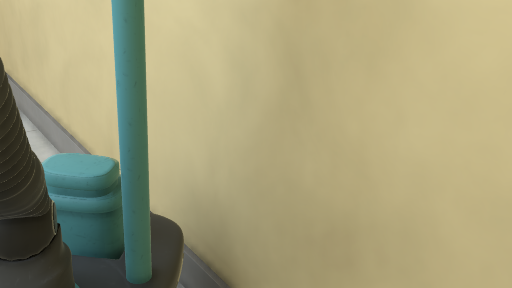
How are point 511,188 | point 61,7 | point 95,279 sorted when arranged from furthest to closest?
point 61,7, point 95,279, point 511,188

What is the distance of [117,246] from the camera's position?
41.07 inches

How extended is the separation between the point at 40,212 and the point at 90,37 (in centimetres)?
104.0

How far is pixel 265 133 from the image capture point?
1005 millimetres

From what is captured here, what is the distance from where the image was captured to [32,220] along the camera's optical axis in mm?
755

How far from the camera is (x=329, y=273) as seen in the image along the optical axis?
0.939 metres

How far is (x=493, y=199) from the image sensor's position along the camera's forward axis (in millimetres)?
647

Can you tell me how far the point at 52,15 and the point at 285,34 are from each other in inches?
53.84

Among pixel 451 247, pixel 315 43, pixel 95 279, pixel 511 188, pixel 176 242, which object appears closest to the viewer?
pixel 511 188

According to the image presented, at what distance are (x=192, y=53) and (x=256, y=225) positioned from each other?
0.431 meters

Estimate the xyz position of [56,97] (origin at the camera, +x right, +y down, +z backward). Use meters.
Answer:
(-0.861, -0.201, -2.108)

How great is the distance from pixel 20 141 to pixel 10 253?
10.06 inches

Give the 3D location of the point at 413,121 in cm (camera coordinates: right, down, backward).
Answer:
(23.2, -3.3, -71.9)

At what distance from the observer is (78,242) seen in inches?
40.07

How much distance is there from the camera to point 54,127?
7.080ft

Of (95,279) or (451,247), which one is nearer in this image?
(451,247)

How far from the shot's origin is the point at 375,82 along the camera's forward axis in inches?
29.86

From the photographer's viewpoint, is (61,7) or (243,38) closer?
(243,38)

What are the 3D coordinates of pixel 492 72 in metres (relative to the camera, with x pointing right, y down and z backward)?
(0.297, -0.090, -0.613)

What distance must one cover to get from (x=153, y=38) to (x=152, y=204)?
52.9 centimetres

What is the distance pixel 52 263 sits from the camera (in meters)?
0.807

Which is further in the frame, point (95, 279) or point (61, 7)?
point (61, 7)

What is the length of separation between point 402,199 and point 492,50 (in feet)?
0.869
